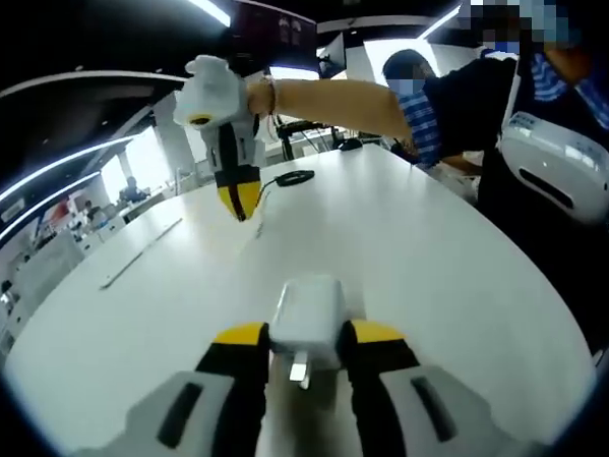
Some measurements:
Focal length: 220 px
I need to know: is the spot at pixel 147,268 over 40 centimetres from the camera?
no
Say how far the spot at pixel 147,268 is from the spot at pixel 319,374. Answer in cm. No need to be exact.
around 33 centimetres
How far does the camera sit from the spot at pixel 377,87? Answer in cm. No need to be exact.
around 26 centimetres
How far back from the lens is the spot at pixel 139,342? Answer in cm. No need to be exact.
around 14 centimetres
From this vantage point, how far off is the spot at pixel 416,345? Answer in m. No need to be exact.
around 0.10 metres
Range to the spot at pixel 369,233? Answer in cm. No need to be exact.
around 22 centimetres
